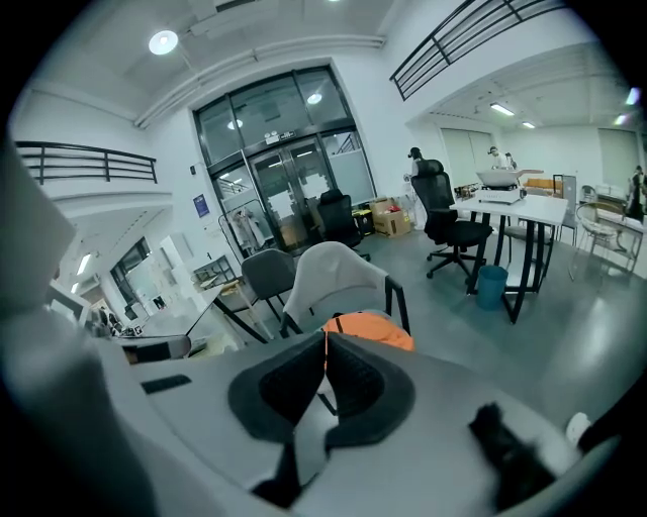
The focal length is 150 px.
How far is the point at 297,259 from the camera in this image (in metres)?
3.40

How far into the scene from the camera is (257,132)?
2.67m

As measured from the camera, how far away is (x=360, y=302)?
147.4 cm

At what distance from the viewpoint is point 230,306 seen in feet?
4.28

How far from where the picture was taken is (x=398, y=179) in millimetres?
2994

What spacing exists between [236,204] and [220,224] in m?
0.58

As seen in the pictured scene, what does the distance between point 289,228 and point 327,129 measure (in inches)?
95.23

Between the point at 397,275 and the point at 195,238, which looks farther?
the point at 195,238

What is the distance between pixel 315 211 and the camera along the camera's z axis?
3.37 metres

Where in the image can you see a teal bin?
(491, 286)

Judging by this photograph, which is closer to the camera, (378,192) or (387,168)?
(387,168)

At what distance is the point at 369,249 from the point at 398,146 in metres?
2.54

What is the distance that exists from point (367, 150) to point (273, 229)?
2.77 metres

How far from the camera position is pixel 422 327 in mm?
967

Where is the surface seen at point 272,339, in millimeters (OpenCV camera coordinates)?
(-539, 777, 1335)

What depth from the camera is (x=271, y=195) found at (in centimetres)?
315.0

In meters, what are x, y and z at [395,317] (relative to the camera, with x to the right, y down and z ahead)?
(0.556, 0.475, 1.151)

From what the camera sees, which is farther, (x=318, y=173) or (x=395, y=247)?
(x=318, y=173)
